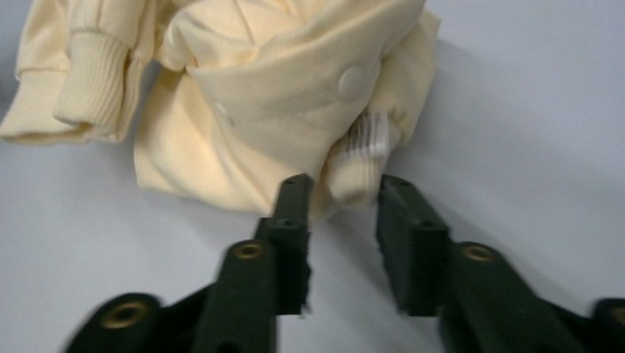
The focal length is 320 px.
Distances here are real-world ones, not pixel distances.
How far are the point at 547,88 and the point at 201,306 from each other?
0.167 metres

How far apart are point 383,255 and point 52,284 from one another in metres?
0.169

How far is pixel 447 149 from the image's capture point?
0.143m

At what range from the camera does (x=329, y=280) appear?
0.420 ft

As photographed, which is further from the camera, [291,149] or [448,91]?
[448,91]

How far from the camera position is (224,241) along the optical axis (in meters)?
0.148

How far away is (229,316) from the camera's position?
5.2 centimetres

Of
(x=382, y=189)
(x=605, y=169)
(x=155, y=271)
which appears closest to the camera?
(x=382, y=189)

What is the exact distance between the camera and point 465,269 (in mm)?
62

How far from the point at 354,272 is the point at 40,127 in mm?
148

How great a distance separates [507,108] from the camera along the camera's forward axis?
145mm

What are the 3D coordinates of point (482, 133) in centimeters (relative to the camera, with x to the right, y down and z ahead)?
(7.6, -1.9, 14.2)

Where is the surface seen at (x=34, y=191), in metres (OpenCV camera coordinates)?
(-0.171, 0.010, 0.197)

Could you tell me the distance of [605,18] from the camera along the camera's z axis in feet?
0.511

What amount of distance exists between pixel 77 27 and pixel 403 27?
0.383 ft

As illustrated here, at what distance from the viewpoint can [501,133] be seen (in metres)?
0.140

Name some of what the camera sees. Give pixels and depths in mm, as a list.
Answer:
- garment (280,94): 88 mm

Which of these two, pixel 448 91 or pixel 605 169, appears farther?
pixel 448 91
